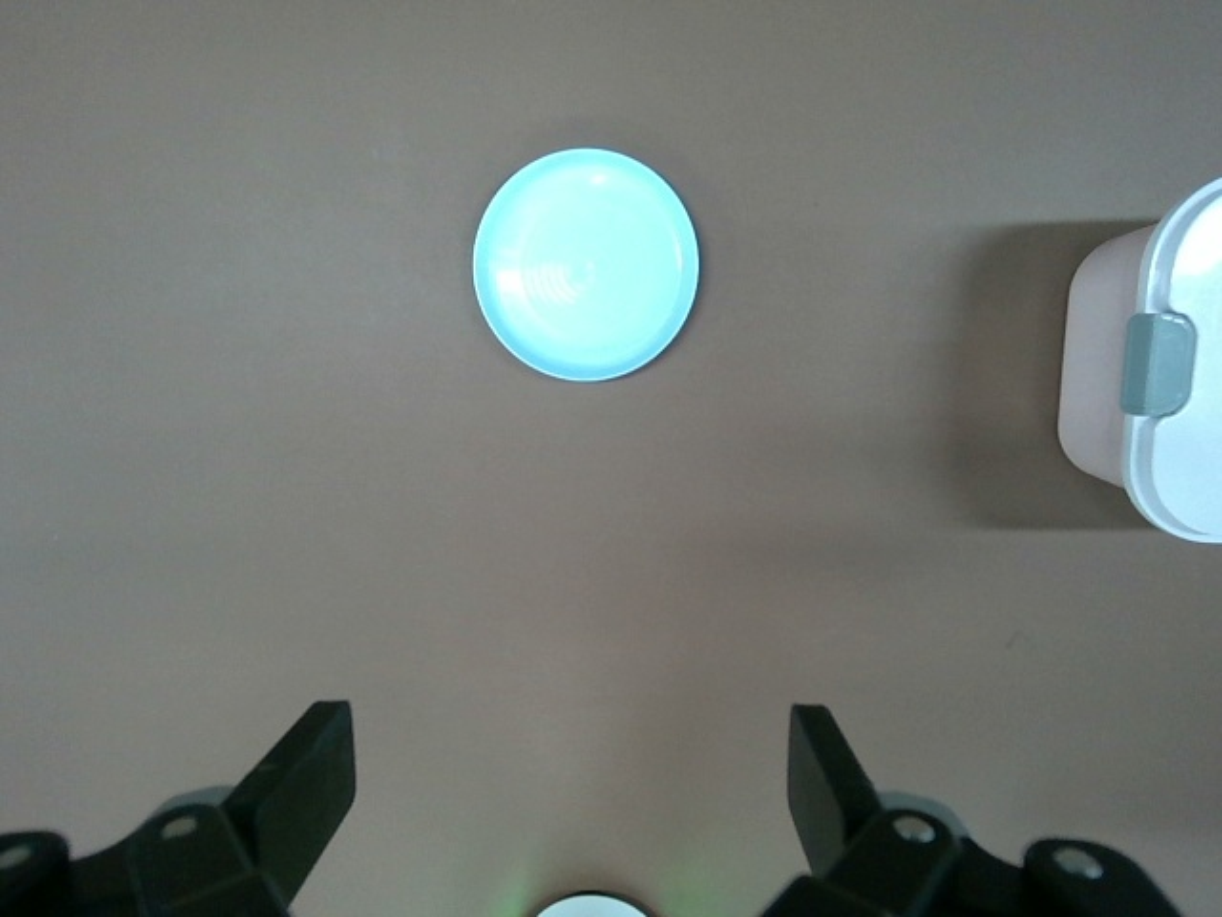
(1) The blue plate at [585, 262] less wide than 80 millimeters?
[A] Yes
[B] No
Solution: [B]
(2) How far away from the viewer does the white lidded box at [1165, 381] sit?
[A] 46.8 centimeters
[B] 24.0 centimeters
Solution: [A]
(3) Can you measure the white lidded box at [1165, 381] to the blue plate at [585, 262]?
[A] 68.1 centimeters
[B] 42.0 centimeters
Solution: [B]
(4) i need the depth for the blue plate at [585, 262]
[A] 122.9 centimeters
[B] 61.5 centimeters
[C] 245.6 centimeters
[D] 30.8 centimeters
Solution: [B]
